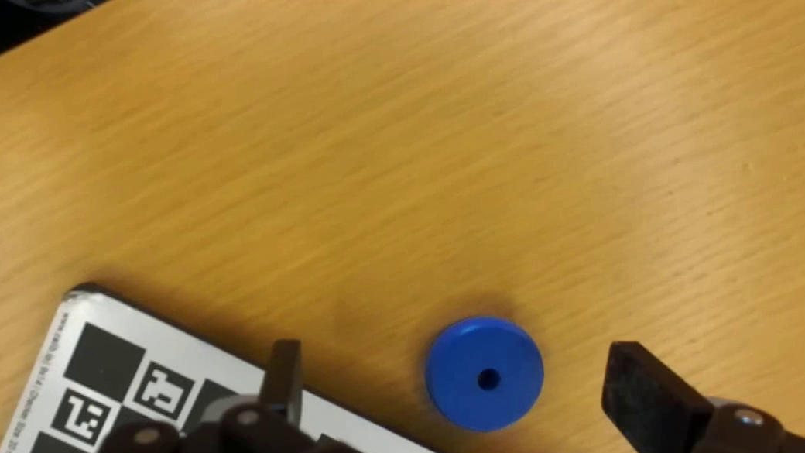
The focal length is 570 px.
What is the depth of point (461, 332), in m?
0.179
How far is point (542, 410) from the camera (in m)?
0.196
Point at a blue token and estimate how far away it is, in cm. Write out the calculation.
Position in the image: (485, 374)
Endpoints: (427, 359), (541, 388)
Size in the image = sqrt((541 - 427)^2 + (388 - 359)^2) = 118 px
True size: about 3.8 cm
Distance = focal length * true size / size in the image = 570 * 3.8 / 118 = 18.4 cm
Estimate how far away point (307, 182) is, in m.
0.174
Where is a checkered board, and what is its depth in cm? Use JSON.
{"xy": [124, 370], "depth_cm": 17.6}
